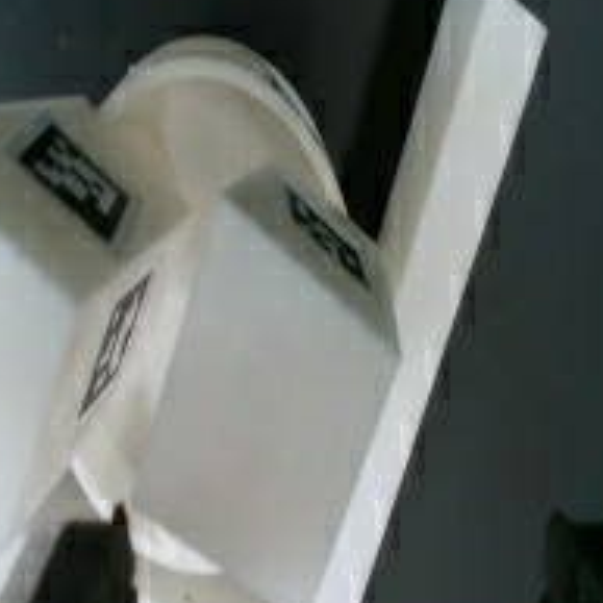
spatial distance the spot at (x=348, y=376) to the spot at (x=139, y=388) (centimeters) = 12
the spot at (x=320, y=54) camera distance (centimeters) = 17
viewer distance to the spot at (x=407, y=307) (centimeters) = 16
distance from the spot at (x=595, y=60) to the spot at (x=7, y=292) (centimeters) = 19
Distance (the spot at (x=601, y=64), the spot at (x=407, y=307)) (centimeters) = 9
